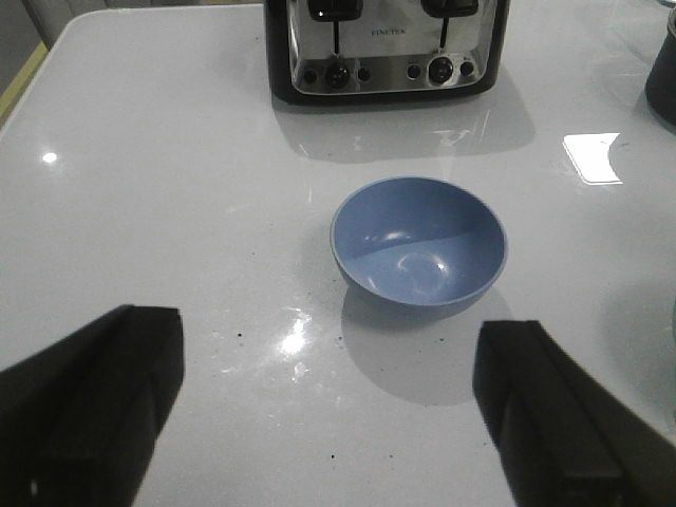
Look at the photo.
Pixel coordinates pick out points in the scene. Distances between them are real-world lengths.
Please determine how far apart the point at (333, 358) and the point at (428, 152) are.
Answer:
10.4 inches
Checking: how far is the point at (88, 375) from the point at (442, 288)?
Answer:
14.3 inches
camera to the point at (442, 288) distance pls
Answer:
16.7 inches
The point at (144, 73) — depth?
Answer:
26.6 inches
